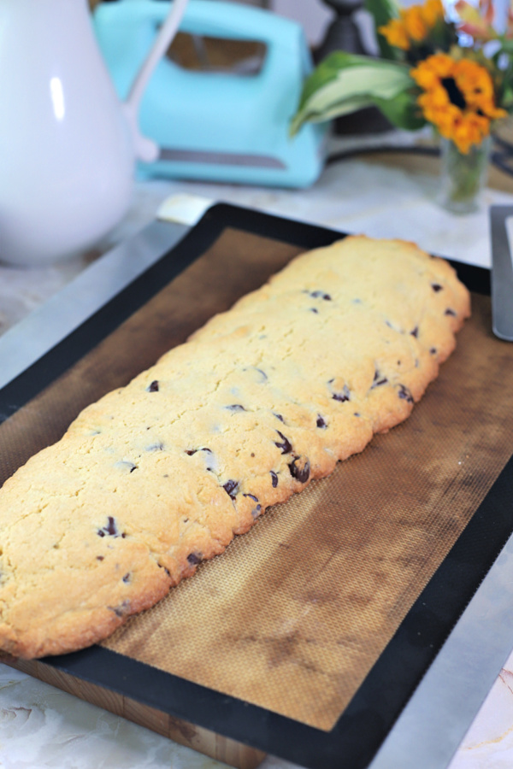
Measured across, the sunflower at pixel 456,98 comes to 0.4 feet.
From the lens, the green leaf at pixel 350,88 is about 4.8 feet away.
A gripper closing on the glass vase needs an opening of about 0.2 feet.
